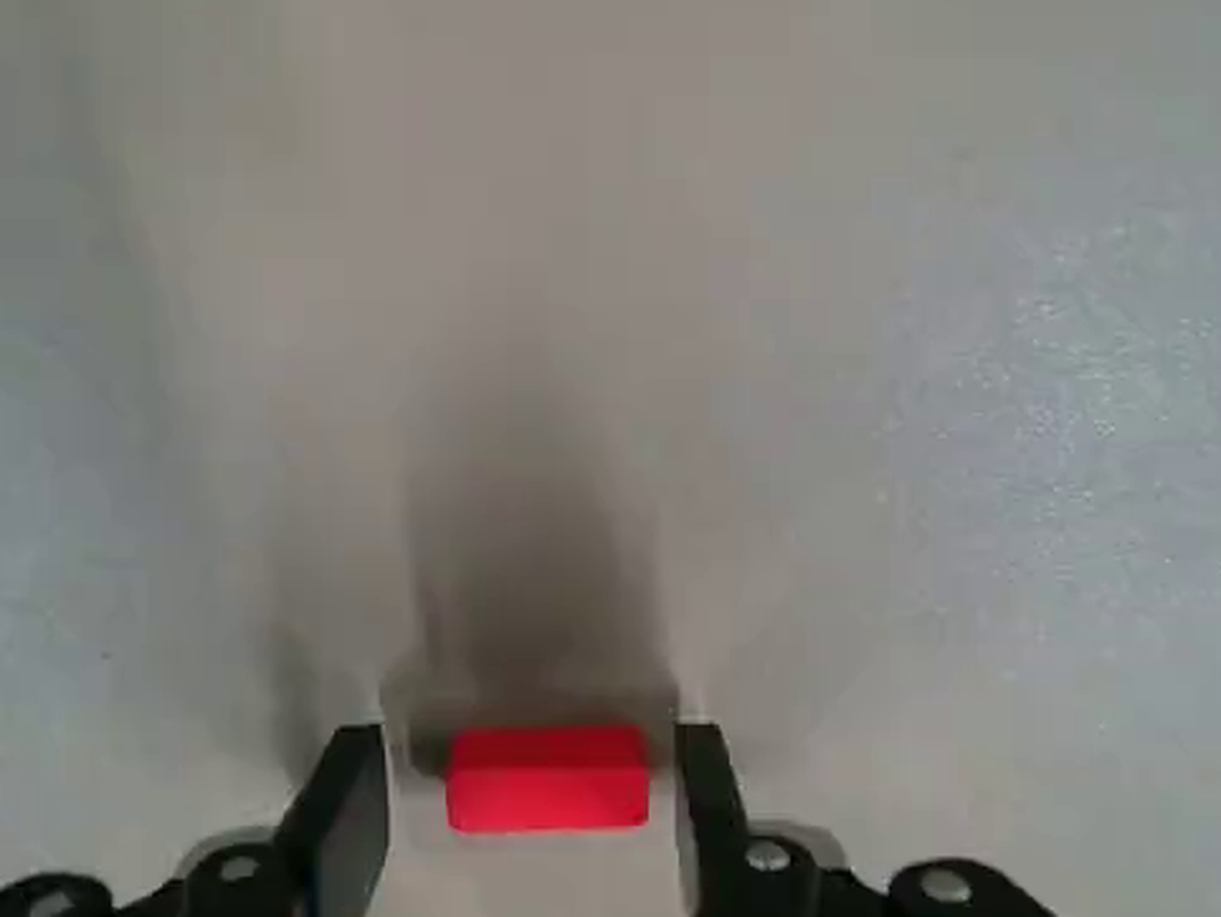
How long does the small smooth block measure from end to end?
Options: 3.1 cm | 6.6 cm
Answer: 3.1 cm
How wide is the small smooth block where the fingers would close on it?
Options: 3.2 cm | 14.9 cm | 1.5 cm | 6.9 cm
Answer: 1.5 cm
